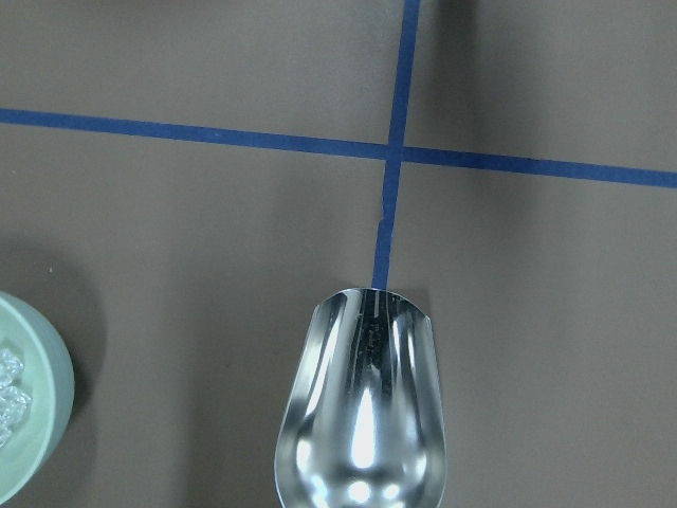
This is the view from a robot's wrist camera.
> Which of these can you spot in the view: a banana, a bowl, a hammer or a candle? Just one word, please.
Bowl
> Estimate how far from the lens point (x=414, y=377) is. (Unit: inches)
11.7 inches
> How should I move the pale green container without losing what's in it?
Keep it level and move it slowly so the clear pieces stay inside.
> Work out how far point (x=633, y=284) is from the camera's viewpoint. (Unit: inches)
12.3 inches
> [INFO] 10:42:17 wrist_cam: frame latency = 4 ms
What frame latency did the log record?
4 ms
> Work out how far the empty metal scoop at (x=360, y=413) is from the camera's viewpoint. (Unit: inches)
11.3 inches
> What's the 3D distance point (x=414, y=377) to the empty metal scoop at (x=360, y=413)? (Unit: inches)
1.5 inches
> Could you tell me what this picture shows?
A shiny metal scoop points out over a grey surface marked with crossing blue lines, with part of a pale green bowl holding clear, crumpled-looking pieces at the left edge.
